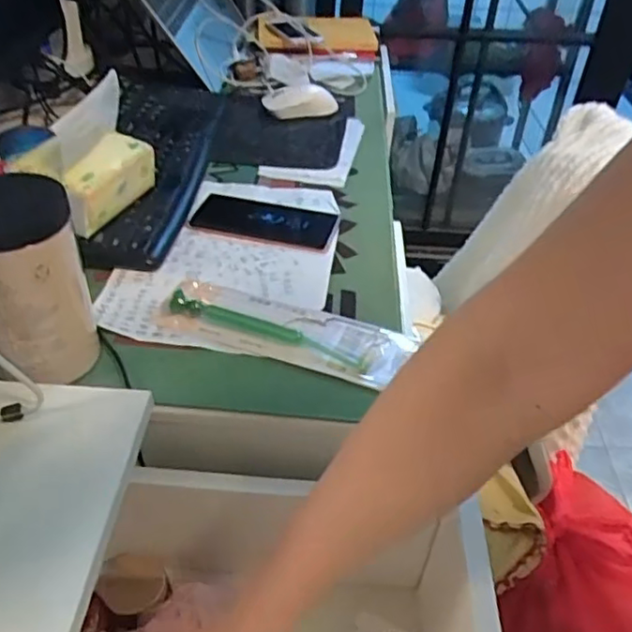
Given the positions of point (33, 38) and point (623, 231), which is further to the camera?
point (33, 38)

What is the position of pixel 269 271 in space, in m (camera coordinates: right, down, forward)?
(-0.047, -0.044, 0.620)

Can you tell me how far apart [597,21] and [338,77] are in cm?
83.0

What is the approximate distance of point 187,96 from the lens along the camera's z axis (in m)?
0.908

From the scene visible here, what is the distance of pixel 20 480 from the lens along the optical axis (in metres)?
0.387

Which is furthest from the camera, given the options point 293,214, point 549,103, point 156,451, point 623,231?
point 549,103

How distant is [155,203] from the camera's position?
2.222 ft

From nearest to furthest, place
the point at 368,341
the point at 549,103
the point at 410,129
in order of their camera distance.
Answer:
the point at 368,341 → the point at 549,103 → the point at 410,129

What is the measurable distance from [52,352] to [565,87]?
162.6 centimetres

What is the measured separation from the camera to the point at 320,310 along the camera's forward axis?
1.869 feet

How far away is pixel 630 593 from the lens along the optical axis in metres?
0.768

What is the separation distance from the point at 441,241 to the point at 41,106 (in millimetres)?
1330

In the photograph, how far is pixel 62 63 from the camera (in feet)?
2.994

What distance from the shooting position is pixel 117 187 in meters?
0.611

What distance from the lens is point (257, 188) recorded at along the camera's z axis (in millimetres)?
756

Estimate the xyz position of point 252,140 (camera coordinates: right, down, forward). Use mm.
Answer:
(-90, -248, 879)

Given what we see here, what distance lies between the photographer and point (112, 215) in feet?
2.048

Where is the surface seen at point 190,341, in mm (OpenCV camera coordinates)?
(-109, 22, 535)

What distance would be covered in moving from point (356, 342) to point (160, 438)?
18.3 cm

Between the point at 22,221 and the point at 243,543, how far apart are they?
1.017 feet

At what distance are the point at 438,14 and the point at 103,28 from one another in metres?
0.954

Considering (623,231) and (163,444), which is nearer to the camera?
(623,231)

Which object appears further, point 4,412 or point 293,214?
point 293,214
